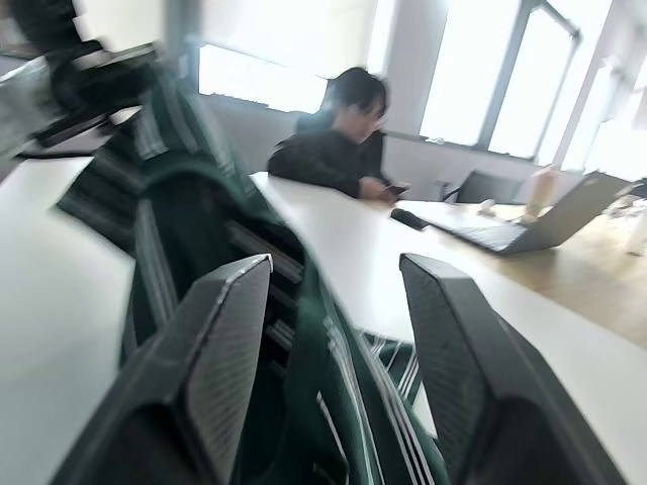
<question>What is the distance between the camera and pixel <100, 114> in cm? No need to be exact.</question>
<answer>Approx. 24 centimeters</answer>
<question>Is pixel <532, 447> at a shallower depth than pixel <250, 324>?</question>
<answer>Yep</answer>
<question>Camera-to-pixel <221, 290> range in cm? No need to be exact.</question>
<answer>Approx. 7 centimeters</answer>
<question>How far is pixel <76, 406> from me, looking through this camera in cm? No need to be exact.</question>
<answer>Approx. 21 centimeters</answer>
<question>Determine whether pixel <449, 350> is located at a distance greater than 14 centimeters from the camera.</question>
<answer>Nope</answer>
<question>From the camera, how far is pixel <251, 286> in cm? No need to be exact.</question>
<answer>Approx. 8 centimeters</answer>
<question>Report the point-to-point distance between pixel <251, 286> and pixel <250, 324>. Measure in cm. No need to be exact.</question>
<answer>Approx. 1 centimeter</answer>
